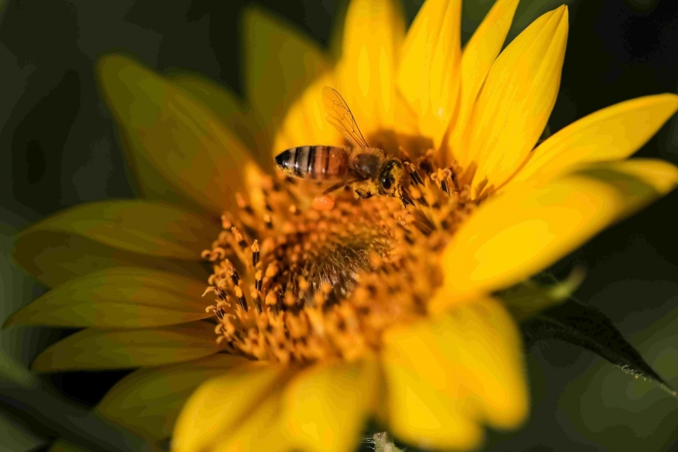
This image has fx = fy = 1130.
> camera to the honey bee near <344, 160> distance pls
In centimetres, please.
Estimated at 11.2 centimetres.
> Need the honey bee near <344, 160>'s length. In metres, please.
0.014 metres end to end.
